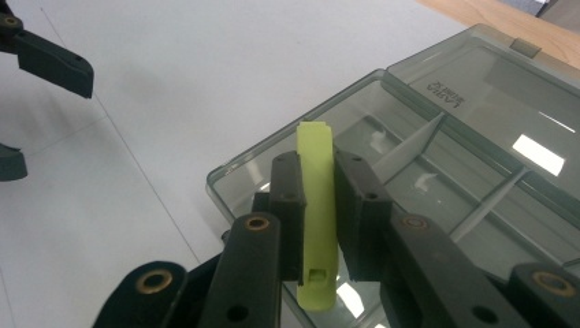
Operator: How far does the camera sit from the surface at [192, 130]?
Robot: 221 mm or so.
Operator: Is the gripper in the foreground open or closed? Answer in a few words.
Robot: Closed around an object
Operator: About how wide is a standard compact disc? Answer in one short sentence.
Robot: A standard compact disc is about 12 centimetres wide.
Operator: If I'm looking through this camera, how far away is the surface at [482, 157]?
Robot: Close to 167 mm.
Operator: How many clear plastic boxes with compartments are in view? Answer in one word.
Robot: One
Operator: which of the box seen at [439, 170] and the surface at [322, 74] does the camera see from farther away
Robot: It's the surface at [322, 74].
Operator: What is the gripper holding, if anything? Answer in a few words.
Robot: A yellow-green strip-shaped object
